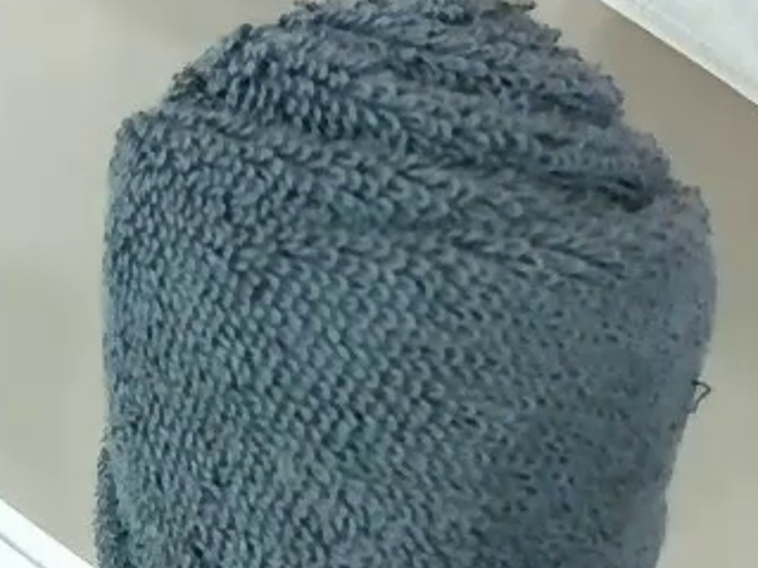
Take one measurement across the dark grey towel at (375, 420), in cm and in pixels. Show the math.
Actual size ≈ 6.1 cm
Opposite edges: (109, 412), (683, 431)
Size in the image = √((683 - 109)² + (431 - 412)²) = 574 px
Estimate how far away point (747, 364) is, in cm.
30.1
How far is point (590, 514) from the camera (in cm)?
8.1
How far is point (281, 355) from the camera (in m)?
0.08
